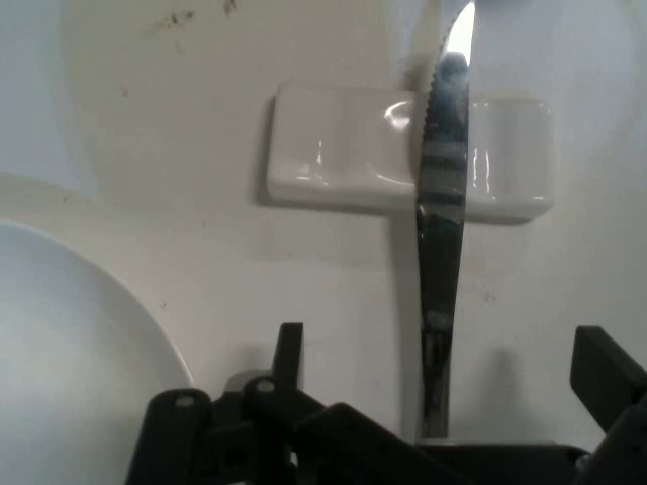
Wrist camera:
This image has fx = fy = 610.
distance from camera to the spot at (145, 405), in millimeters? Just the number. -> 210
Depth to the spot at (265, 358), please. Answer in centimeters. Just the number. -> 22.5
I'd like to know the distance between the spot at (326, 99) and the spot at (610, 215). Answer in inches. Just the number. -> 4.7
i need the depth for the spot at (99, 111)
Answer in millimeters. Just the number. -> 235
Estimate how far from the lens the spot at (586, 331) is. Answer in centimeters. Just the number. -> 16.0
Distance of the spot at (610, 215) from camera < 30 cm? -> Yep.
